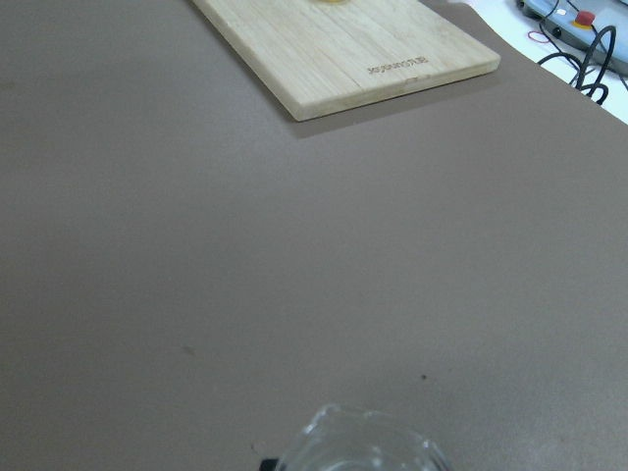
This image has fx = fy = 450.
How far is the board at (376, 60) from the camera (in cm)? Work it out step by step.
Actual size ≈ 25.5 cm
Opposite edges: (244, 60), (498, 60)
Size in pixels = 498 − 244 = 254 px
Distance from the camera = focal length × actual size / size in pixels = 450 × 25.5 / 254 = 45.2 cm
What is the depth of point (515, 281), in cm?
29.6
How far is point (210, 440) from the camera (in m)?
0.212
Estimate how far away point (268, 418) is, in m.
0.221
